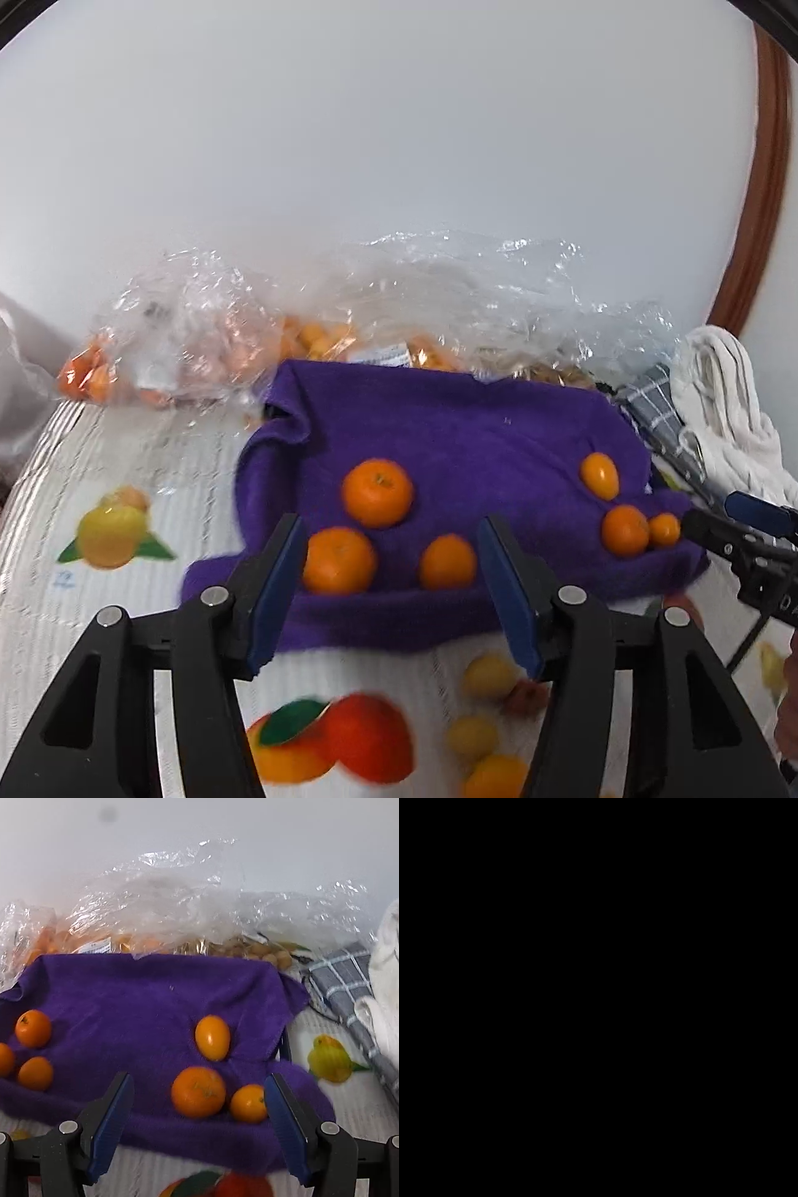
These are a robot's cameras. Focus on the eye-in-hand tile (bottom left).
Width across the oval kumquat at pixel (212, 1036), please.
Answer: 32 millimeters
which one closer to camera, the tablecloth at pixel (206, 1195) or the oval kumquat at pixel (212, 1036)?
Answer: the tablecloth
